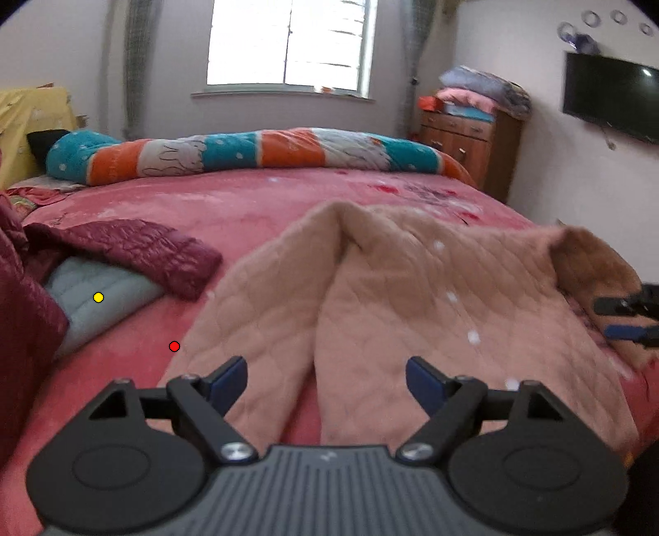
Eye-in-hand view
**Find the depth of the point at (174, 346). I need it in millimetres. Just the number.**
306

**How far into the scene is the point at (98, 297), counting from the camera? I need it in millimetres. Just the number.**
305

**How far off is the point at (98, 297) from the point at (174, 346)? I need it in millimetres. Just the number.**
129

